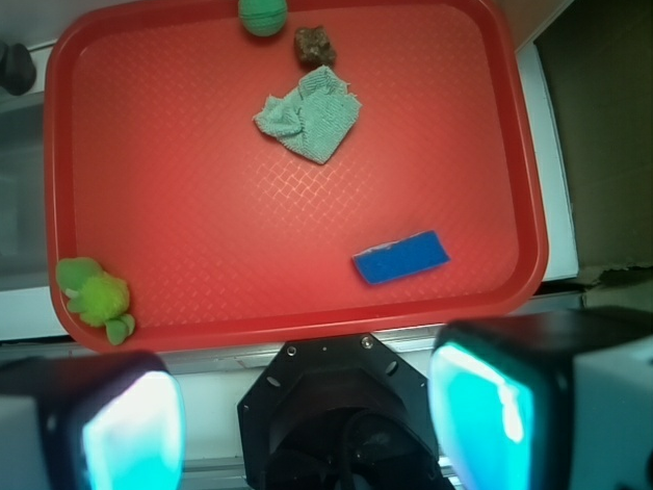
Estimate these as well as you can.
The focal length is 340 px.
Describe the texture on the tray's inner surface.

It has a fine, raised criss-cross pattern.

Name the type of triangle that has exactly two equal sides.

An isosceles triangle

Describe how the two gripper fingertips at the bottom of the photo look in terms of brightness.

Very bright, glowing cyan-white

What's the distance to the red tray at <182, 184> from the camera position?

~27.4 cm

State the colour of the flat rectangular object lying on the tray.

Blue

